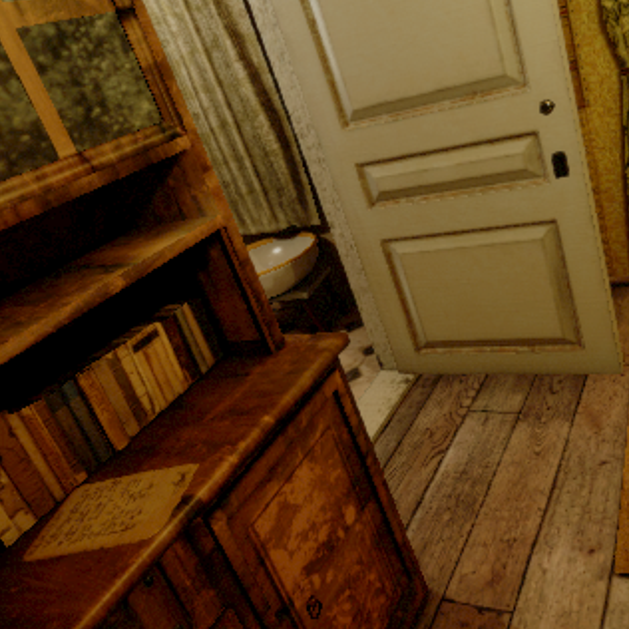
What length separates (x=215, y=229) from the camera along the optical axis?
159cm

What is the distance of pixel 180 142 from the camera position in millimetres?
1513

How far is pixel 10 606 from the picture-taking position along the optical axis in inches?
48.1

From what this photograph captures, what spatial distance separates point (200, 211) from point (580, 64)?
2150 mm

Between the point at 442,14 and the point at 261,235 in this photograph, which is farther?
the point at 261,235

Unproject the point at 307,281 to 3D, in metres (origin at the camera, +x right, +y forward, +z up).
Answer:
(-0.02, 4.02, 0.22)

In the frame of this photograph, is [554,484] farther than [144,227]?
Yes

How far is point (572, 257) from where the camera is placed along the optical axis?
243cm

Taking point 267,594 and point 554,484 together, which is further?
point 554,484

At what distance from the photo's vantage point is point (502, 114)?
2290 millimetres

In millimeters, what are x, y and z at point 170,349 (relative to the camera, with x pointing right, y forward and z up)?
(-348, 1706, -82)

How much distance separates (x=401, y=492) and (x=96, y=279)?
1570 mm

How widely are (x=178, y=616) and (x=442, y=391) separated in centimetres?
194

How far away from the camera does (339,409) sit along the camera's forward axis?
5.66 feet

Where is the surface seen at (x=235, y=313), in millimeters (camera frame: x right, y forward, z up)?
(-194, 1763, 9)

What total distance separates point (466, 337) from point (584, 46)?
4.86 feet

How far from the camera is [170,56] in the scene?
400cm

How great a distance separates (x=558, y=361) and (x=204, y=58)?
267cm

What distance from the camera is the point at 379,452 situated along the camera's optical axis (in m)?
2.80

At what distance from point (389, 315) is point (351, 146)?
848 mm

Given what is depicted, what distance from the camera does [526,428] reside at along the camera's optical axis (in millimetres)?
2556

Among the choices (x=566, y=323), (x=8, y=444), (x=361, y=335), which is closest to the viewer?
(x=8, y=444)

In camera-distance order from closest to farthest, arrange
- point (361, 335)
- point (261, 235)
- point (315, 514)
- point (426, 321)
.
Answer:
point (315, 514) → point (426, 321) → point (361, 335) → point (261, 235)
